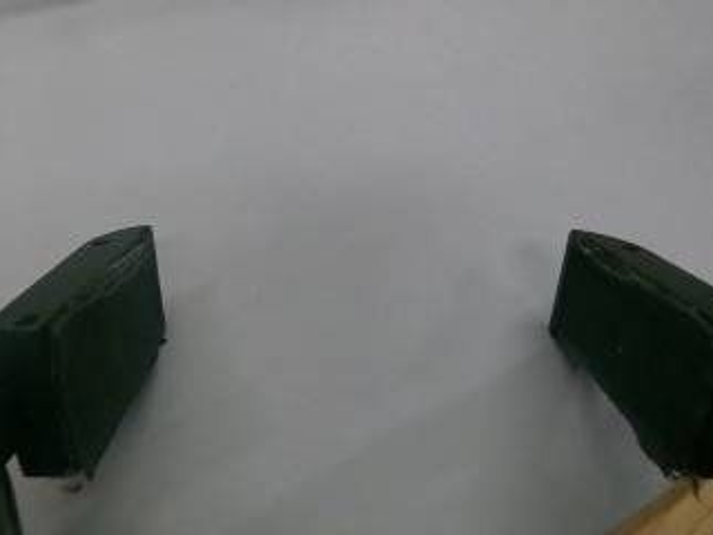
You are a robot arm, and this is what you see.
point [486, 355] depth from viewpoint = 4 inches
farther from lens, point [112, 170] or point [391, 406] = point [112, 170]
point [529, 397] distance to camera = 4 inches
depth of point [157, 195] = 5 inches
point [297, 23] range from camera = 7 inches
point [384, 90] depth estimate = 6 inches
Distance (point [297, 23], point [384, 90]) = 2 inches
